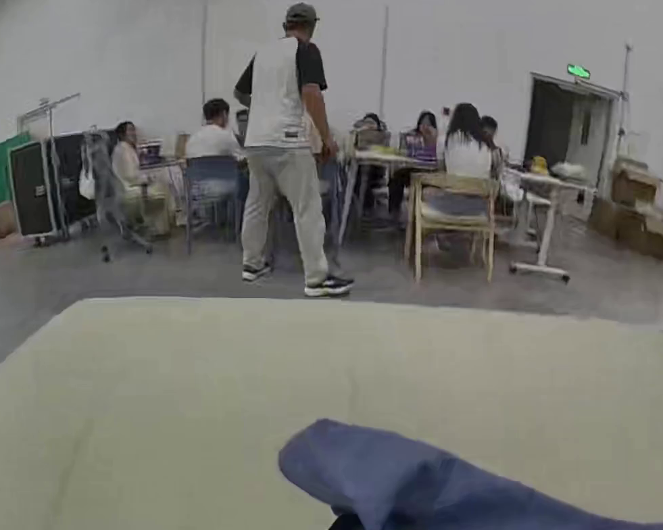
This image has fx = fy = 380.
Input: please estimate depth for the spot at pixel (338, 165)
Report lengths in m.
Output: Roughly 2.66 metres.
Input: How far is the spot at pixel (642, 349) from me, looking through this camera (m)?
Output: 0.74 metres, roughly.
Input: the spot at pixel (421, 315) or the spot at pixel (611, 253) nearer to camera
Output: The spot at pixel (421, 315), it seems.
